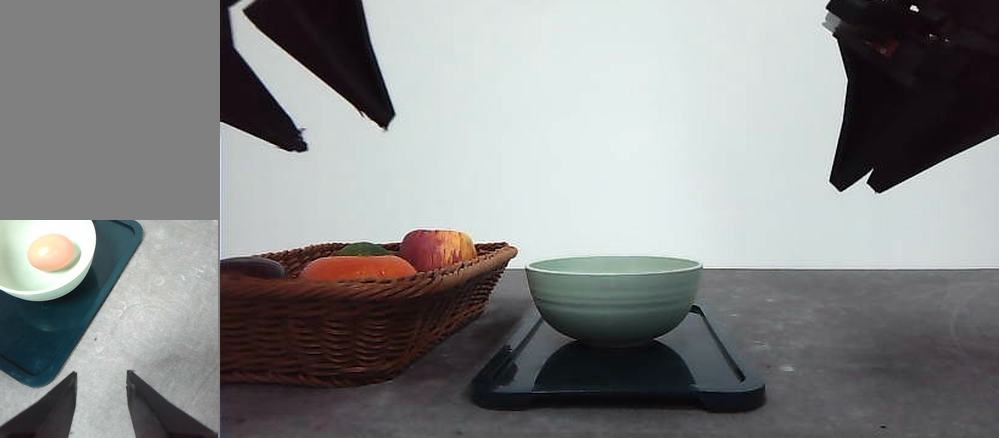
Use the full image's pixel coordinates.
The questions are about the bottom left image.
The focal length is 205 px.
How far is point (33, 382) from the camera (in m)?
0.23
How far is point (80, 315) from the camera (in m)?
0.26
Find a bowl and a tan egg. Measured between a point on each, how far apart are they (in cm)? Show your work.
Bowl: at (2, 270), depth ≈ 25.3 cm
Tan egg: at (50, 251), depth ≈ 24.6 cm
Offset across the image ≈ 6.4 cm
Depth offset = 25.3 − 24.6 = 0.7 cm
Straight-line distance = √(offset across the image² + depth offset²) = √(6.4² + 0.7²) = 6.4 cm
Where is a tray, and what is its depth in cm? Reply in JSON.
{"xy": [7, 338], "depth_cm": 25.3}
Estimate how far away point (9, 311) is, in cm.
26.5
